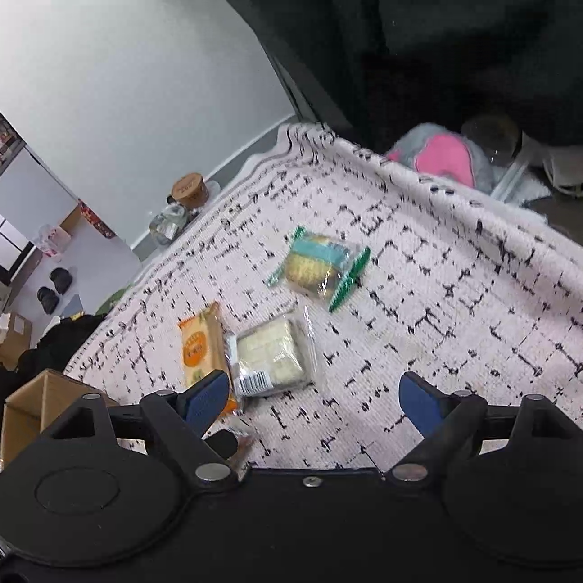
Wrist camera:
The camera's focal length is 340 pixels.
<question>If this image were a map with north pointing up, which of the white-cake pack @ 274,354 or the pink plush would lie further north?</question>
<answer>the pink plush</answer>
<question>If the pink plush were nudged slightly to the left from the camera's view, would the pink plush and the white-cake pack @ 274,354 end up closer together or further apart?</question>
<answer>closer together</answer>
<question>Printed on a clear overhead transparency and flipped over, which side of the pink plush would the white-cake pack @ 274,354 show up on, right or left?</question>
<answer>right</answer>
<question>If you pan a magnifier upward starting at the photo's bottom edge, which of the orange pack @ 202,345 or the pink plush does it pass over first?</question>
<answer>the orange pack</answer>
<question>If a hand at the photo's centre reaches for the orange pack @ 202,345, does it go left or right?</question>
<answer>left</answer>
